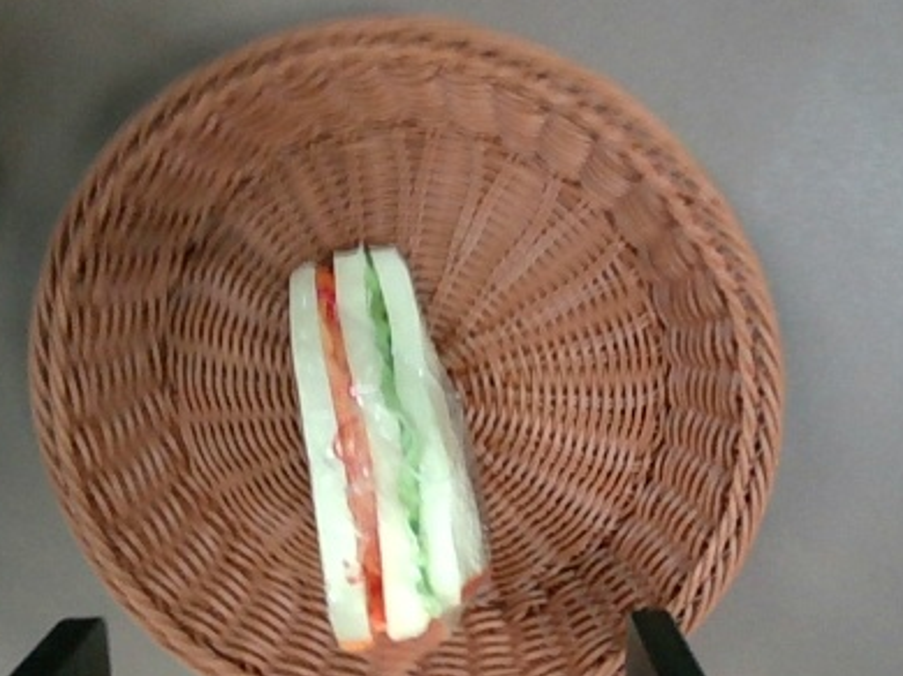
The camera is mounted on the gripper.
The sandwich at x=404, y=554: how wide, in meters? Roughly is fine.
0.06 meters
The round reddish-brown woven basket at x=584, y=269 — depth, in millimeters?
371 millimeters
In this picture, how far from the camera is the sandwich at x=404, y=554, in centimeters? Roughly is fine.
29 centimeters
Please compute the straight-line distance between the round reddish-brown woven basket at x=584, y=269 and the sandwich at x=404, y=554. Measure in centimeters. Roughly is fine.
14 centimeters
